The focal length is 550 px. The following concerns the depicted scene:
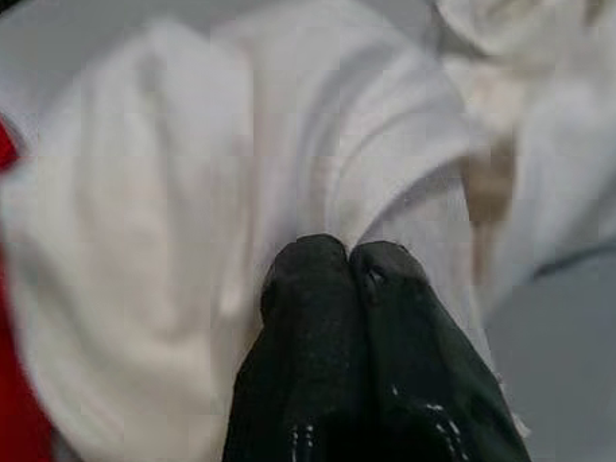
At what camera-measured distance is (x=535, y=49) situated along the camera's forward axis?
0.763 ft

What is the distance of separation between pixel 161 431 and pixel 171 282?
0.032 metres

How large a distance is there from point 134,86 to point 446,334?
107 mm

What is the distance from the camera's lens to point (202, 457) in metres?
0.115

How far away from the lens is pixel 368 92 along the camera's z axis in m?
0.126

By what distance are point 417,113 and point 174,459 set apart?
0.092m

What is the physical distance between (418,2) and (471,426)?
0.258m

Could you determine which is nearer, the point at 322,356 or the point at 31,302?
the point at 322,356

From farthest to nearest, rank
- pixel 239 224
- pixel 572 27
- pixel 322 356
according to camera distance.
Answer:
pixel 572 27, pixel 239 224, pixel 322 356

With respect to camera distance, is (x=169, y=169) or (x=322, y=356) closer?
(x=322, y=356)

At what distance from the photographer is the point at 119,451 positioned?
121 mm

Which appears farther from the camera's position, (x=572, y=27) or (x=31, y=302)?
(x=572, y=27)

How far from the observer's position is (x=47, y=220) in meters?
0.137

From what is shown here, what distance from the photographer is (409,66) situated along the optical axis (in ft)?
0.432

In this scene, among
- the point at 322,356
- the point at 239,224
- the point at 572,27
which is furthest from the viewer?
the point at 572,27

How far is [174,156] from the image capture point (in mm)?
127

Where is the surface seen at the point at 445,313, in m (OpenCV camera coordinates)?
(0.018, 0.011, 0.074)

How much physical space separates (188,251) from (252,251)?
0.057 ft

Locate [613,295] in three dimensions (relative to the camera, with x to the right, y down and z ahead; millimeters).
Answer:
(83, 18, 152)

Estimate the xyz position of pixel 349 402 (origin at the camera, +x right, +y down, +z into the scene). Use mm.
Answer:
(5, 19, 61)

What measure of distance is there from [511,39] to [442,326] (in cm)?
20.7

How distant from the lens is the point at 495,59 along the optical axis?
0.238 metres

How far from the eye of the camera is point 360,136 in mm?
120
